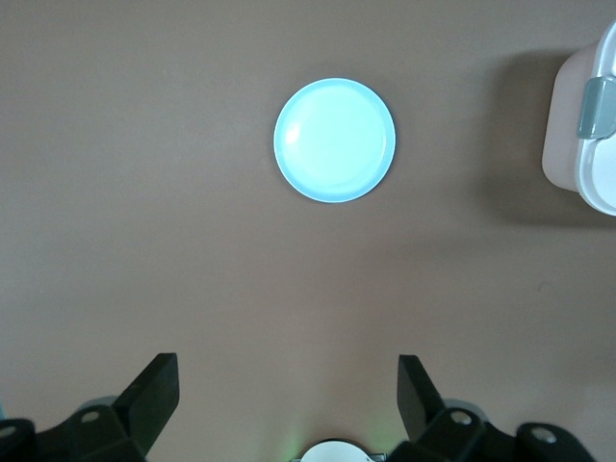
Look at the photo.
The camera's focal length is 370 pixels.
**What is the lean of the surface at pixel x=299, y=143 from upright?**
87°

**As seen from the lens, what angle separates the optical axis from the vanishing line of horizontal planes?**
77°

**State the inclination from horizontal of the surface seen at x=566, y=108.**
80°

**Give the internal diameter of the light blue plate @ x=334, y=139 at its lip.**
17.1 cm

